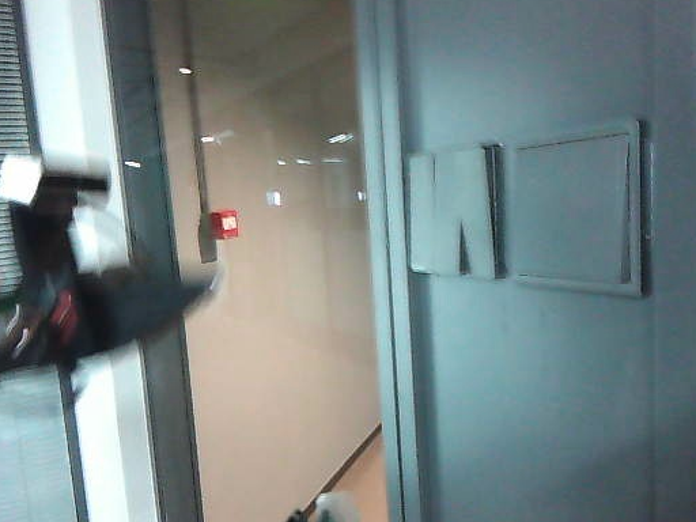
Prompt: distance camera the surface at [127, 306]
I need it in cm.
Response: 37.6 cm

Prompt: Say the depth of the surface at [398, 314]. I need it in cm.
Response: 46.8 cm

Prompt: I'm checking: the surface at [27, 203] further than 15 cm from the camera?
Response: yes

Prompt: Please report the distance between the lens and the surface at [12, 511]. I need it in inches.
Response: 62.9 in

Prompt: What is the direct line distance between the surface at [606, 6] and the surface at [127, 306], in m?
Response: 0.306 m

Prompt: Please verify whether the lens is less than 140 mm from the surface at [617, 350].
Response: no

